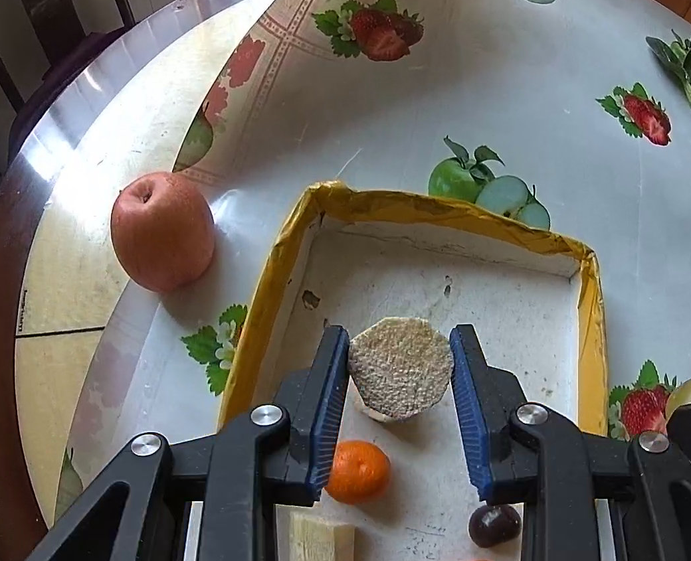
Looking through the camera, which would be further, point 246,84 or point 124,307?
point 246,84

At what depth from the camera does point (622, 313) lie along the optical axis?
24.2 centimetres

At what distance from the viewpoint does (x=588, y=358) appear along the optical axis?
20.9 cm

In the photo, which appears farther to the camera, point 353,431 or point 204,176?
point 204,176

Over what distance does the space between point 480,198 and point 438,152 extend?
0.045m

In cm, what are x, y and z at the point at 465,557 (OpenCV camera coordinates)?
(6.1, 16.1, 18.8)

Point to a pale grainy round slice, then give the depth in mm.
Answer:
(400, 376), 113 mm

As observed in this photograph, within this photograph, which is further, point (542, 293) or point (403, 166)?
point (403, 166)

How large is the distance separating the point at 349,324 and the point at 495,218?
10.8cm

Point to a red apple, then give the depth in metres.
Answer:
(163, 240), 0.218 metres

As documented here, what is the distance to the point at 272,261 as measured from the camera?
0.208m

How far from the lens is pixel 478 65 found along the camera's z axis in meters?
0.287

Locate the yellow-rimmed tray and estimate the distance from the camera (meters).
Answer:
(592, 301), 0.214 meters

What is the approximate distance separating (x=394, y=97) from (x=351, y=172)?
71 mm

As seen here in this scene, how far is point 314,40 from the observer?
284 millimetres

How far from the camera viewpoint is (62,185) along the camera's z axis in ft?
1.099

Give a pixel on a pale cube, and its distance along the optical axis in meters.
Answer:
(320, 550), 0.168 meters

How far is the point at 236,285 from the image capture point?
0.257m

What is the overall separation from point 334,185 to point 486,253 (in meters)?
0.107

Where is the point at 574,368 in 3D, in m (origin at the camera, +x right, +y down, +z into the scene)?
(0.141, 0.059, 0.225)

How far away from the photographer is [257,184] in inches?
11.03
